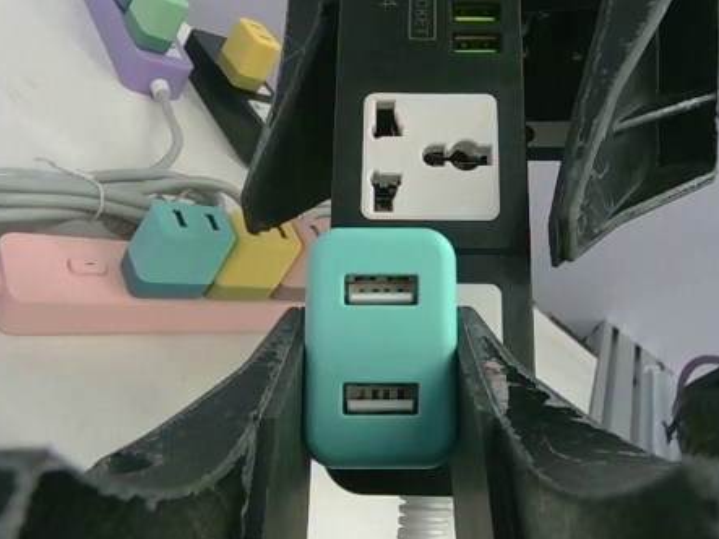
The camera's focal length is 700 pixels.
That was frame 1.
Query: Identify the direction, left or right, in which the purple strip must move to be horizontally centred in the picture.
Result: right
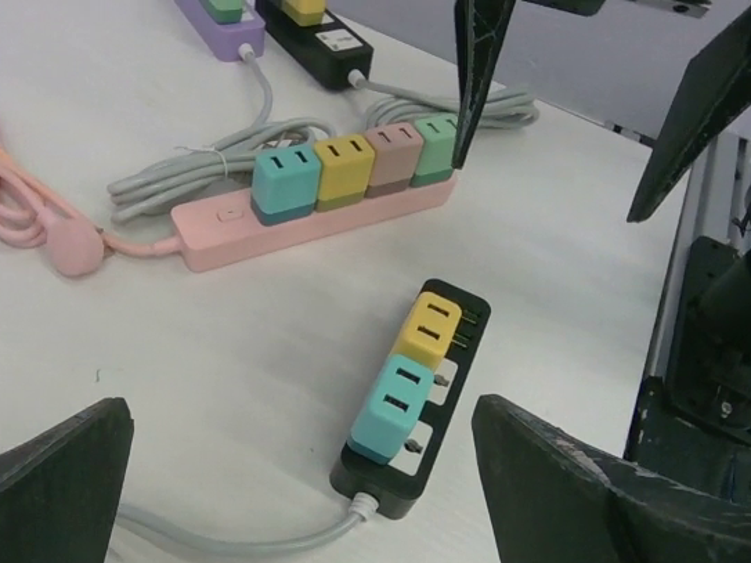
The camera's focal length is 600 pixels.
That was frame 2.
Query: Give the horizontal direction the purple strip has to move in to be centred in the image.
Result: right
